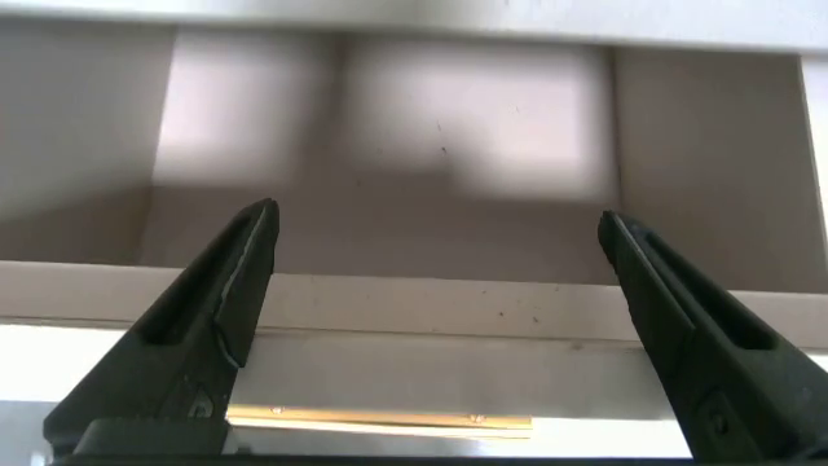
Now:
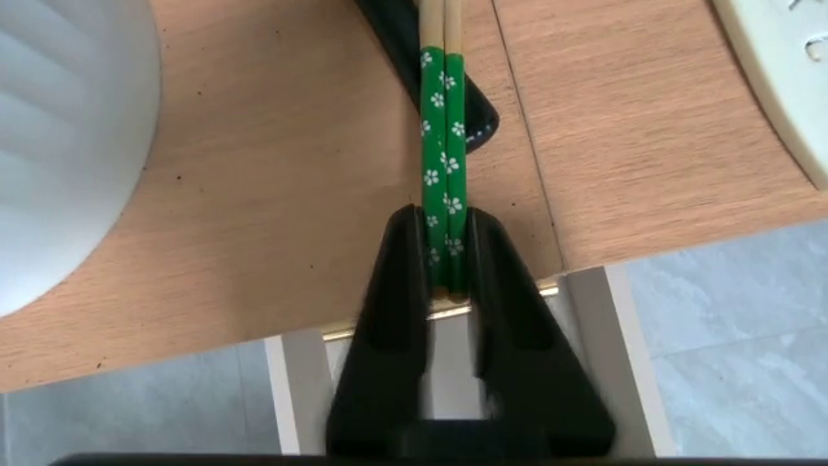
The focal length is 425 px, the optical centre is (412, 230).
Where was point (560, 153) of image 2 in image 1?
out of view
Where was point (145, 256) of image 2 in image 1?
out of view
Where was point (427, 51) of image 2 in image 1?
out of view
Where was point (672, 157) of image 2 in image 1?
out of view
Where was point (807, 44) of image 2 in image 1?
out of view
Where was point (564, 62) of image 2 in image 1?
out of view
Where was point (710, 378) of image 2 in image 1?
out of view
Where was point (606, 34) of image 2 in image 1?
out of view
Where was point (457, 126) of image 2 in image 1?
out of view
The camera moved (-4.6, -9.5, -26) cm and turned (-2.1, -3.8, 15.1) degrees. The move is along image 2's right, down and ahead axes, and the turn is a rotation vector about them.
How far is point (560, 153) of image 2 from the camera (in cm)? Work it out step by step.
In image 1: out of view, so can't triangulate
Depth ≈ 12.8 cm
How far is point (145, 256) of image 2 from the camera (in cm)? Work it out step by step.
In image 1: out of view, so can't triangulate
Depth ≈ 13.5 cm
